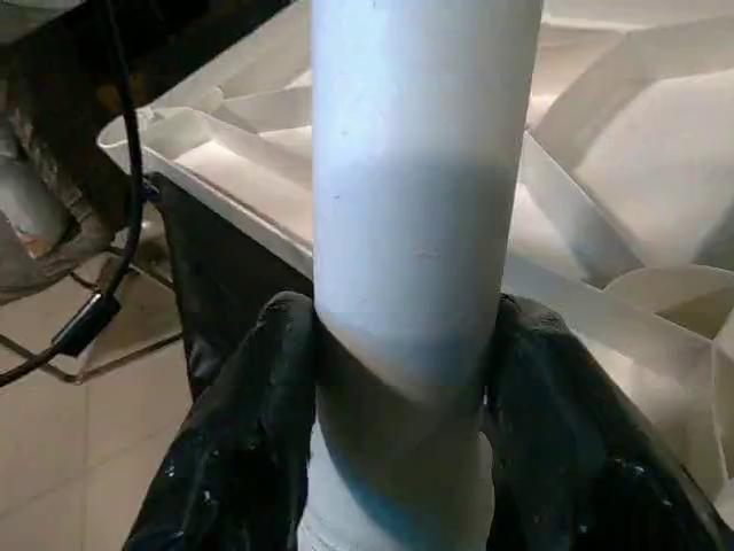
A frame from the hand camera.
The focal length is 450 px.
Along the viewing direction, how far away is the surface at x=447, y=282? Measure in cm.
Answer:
8.1
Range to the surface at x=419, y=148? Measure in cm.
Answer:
7.2
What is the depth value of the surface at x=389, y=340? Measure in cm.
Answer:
8.5
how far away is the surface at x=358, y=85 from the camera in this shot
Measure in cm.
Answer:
7.1
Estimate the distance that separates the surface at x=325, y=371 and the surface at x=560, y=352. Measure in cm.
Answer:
4.6
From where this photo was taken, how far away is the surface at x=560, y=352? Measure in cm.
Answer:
7.8
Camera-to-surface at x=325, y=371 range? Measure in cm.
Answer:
9.5
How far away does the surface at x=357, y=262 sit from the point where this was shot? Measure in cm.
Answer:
8.2
